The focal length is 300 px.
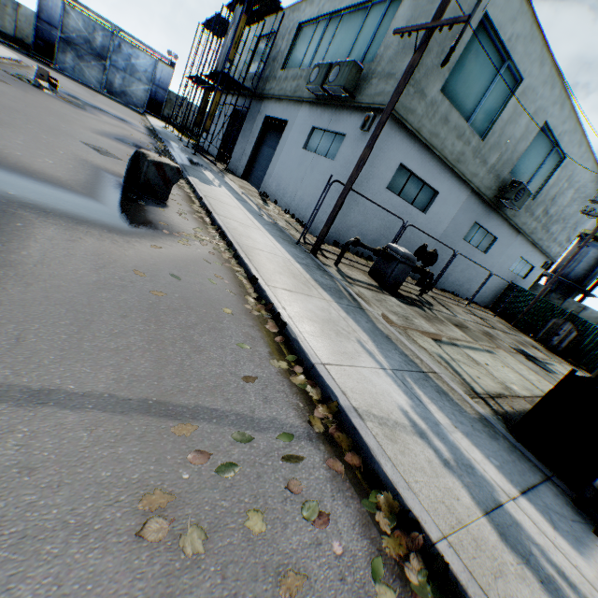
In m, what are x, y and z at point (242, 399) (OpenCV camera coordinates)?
(-0.52, 0.92, 2.75)

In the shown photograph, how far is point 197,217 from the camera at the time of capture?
7.35 metres

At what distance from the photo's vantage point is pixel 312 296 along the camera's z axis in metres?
5.58

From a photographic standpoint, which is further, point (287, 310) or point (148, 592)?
point (287, 310)

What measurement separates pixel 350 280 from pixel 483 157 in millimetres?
9686

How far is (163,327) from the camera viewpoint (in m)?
3.11

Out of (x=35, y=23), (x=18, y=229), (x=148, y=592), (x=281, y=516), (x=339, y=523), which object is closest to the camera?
(x=148, y=592)

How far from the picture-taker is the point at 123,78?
106 feet

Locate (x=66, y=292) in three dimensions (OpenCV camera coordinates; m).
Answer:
(-2.23, -0.06, 2.87)

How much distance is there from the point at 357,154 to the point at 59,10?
121 feet

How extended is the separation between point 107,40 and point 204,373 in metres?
42.6

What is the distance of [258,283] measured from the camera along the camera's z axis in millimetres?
4957

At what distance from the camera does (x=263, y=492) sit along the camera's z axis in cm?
207

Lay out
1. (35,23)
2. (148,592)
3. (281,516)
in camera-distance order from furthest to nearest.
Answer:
(35,23)
(281,516)
(148,592)

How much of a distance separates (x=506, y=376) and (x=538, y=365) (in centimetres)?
506

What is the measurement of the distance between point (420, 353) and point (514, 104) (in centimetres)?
1264

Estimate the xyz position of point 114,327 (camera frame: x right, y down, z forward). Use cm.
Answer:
(-171, 26, 277)

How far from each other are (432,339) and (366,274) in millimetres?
4015

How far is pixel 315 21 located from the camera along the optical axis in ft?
50.3

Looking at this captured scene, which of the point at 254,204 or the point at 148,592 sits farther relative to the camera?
the point at 254,204

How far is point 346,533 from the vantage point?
82.5 inches

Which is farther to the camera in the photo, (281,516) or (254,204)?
(254,204)

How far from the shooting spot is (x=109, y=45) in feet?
100
